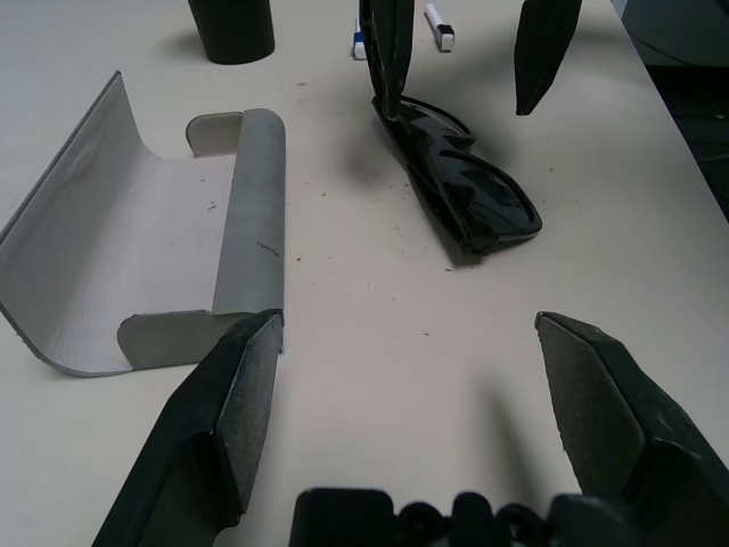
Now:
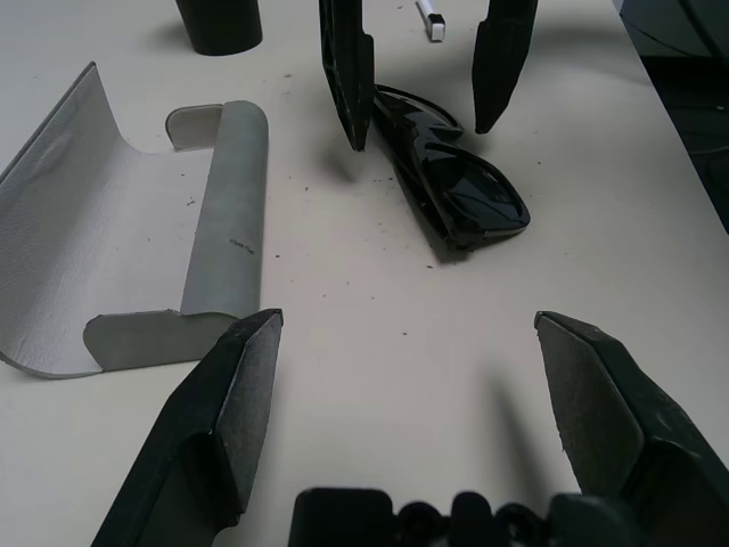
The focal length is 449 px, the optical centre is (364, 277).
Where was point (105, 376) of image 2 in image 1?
[135, 375]
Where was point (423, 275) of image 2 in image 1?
[438, 278]
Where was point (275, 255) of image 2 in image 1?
[296, 258]
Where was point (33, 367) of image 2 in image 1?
[67, 365]
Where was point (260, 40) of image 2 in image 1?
[272, 50]
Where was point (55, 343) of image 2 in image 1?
[86, 342]
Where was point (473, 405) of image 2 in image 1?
[493, 401]
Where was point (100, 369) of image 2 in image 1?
[131, 368]
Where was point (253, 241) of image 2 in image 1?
[278, 244]
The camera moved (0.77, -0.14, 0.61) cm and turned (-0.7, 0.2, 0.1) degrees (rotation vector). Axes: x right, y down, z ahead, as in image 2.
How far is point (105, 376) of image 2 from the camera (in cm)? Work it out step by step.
Match in image 1: (135, 375)
Lens distortion: small
Without the rotation = (135, 375) rotated by (0.7, -0.2, -0.1) degrees = (134, 370)
Disparity in x = 134 - 105 = 29 px
Pixels from centre = 134 - 364 = -230 px
Depth = (focal length * move right - pixels from centre * move ahead) / disparity = (449 * 0.77 - (-230) * 0.61) / 29 = (345.73 - (-140.3)) / 29 = 486.03 / 29 = 16.8 cm
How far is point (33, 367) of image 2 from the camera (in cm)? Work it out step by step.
Match in image 1: (67, 365)
Lens distortion: small
Without the rotation = (67, 365) rotated by (0.7, -0.2, -0.1) degrees = (66, 360)
Disparity in x = 66 - 33 = 33 px
Pixels from centre = 66 - 364 = -298 px
Depth = (focal length * move right - pixels from centre * move ahead) / disparity = (449 * 0.77 - (-298) * 0.61) / 33 = (345.73 - (-181.78)) / 33 = 527.51 / 33 = 16.0 cm
